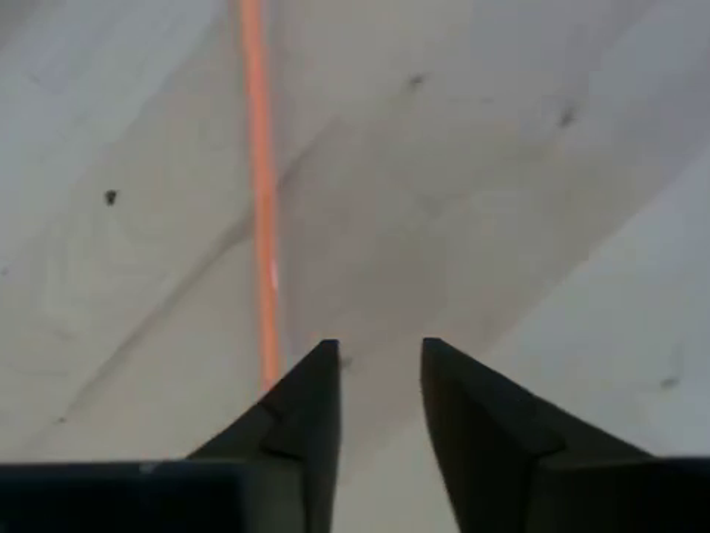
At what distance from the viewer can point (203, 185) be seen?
163 millimetres

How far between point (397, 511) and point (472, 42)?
0.172 meters

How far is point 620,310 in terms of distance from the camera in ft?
0.574

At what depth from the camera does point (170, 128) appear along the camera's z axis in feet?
0.524

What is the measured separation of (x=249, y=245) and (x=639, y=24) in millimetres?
148

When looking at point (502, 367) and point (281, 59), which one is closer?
point (281, 59)

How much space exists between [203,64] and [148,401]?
0.123 meters

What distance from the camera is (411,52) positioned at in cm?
15.8

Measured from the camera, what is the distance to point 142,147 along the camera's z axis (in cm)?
16.0

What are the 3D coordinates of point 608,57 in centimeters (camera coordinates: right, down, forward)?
(8.3, -6.9, 16.0)

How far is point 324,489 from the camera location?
0.075m

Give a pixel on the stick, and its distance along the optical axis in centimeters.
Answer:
(258, 194), 16.4 centimeters

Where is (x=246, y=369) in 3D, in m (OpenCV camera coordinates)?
(-0.040, 0.038, 0.175)

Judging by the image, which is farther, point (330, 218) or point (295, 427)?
point (330, 218)

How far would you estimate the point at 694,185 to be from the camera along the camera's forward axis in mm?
168

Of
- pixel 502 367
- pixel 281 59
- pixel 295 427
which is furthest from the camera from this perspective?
pixel 502 367

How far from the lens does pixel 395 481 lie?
0.602 ft
